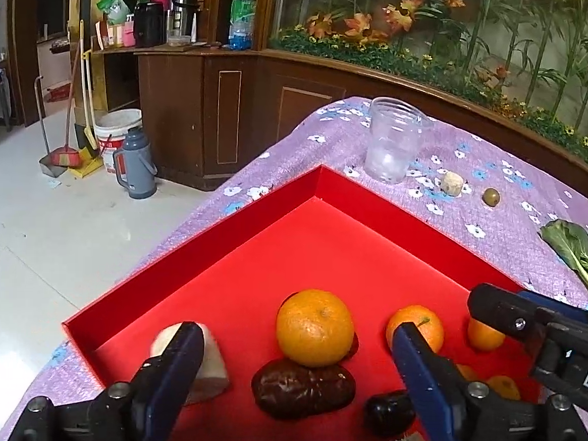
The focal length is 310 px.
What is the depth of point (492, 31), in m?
0.864
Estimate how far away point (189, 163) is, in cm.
149.2
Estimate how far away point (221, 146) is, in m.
1.457
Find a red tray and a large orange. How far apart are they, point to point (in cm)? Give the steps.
Red tray: at (323, 232), depth ≈ 25.3 cm
Large orange: at (315, 323), depth ≈ 12.7 cm
Difference in the image plane ≈ 4.4 cm
Depth difference = 25.3 - 12.7 = 12.6 cm
Distance = sqrt(difference in the image plane^2 + depth difference^2) = sqrt(4.4^2 + 12.6^2) = 13.3 cm
